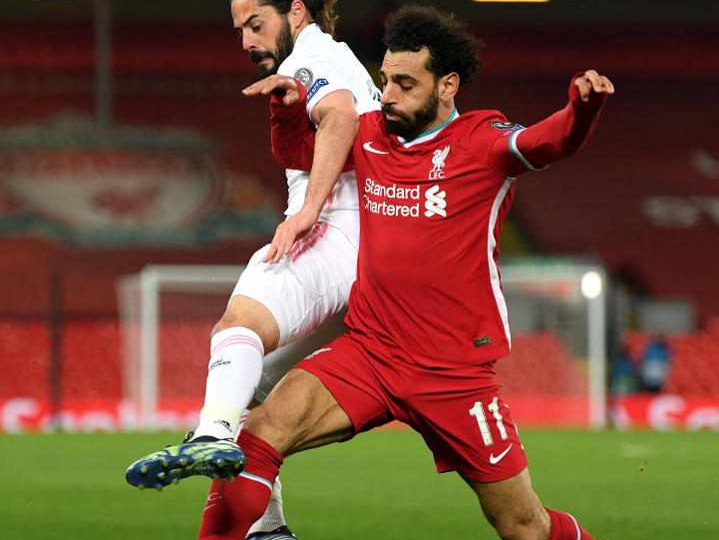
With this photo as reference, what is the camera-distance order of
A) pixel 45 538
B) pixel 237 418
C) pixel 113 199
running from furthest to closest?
pixel 113 199, pixel 45 538, pixel 237 418

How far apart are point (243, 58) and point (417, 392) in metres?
42.3

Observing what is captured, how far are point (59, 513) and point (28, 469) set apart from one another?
6.78m

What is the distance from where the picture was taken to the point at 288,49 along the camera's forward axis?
10449 millimetres

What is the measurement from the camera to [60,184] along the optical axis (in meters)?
49.5

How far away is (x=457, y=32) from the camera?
31.6 ft

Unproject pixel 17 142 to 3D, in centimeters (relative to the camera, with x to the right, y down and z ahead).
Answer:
(-543, -203, 4974)

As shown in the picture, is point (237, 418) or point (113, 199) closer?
point (237, 418)

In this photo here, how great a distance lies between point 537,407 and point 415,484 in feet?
54.5

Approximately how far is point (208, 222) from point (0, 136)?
3611mm

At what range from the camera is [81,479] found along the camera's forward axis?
73.9 feet

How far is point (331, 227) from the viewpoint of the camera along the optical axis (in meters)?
10.2

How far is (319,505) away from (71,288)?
2878cm

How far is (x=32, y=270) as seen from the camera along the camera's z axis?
47765mm

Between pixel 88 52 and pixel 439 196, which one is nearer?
pixel 439 196

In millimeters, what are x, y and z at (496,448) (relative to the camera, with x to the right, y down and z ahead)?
(408, 533, 9358)

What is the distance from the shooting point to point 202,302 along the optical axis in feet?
130

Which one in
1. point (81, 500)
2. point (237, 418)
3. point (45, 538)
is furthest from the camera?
point (81, 500)

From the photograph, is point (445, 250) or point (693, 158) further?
point (693, 158)

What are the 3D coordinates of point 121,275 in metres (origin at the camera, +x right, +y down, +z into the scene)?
(-3.65, 0.09, 48.02)

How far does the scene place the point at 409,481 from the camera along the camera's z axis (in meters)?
22.5

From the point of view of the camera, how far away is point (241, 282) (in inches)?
381

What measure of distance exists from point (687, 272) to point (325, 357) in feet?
134
